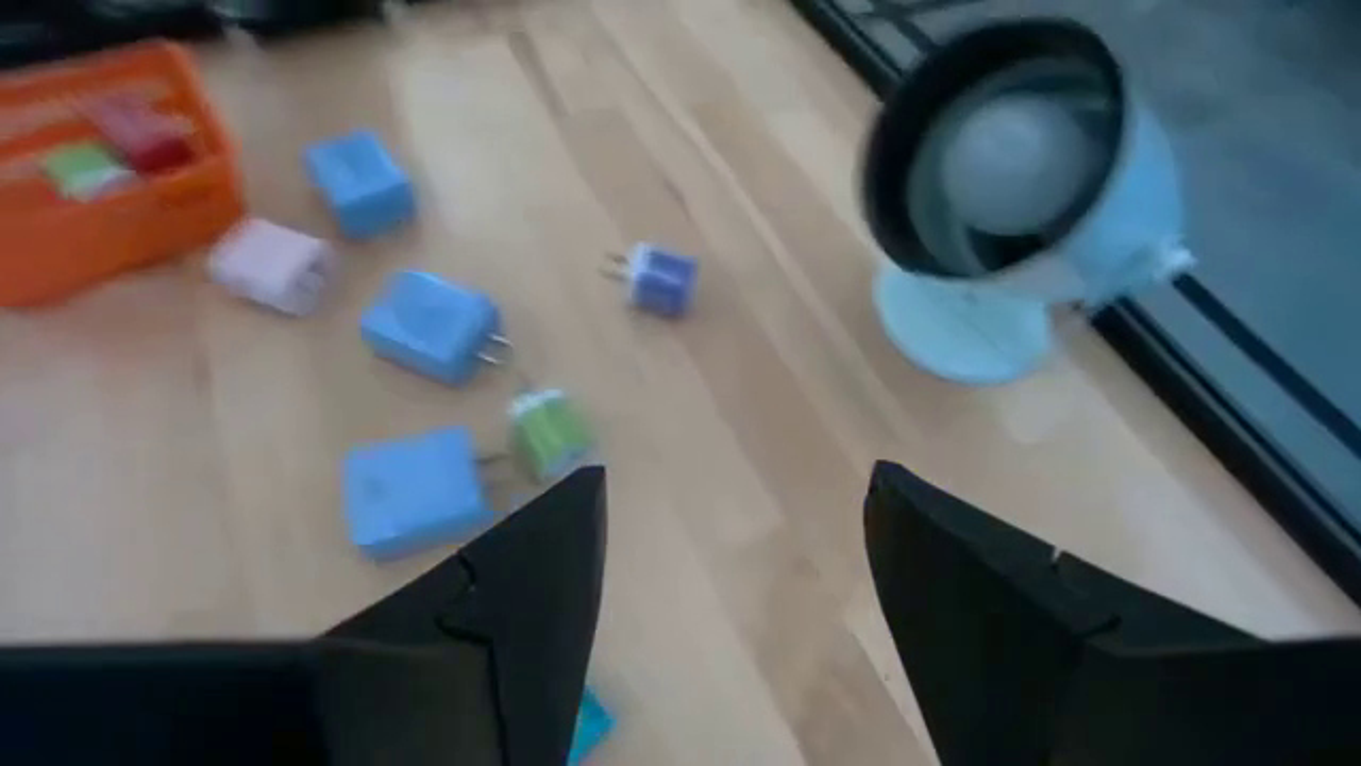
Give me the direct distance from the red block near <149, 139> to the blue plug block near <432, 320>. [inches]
Straight line: 7.7 inches.

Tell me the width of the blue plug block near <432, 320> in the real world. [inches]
Probably around 2.3 inches.

